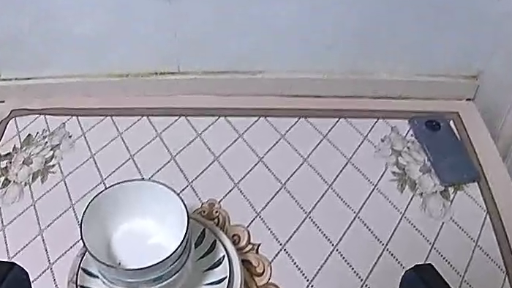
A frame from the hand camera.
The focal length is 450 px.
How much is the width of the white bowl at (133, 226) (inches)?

4.5 inches.

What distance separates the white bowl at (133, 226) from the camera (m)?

0.516 metres.

